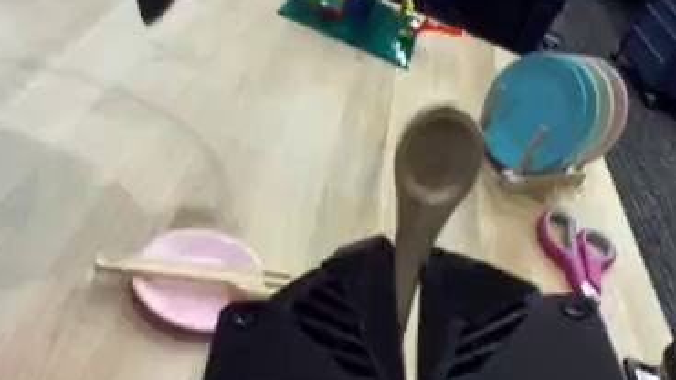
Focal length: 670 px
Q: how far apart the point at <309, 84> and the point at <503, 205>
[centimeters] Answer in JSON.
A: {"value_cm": 21.9}
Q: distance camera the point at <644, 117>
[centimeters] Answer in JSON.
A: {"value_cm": 340.6}
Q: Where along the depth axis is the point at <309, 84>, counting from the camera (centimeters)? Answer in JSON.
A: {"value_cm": 65.5}
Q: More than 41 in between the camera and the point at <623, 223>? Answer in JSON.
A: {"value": false}
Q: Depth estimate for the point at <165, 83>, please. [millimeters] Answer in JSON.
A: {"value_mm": 572}
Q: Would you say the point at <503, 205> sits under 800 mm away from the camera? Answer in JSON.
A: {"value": true}
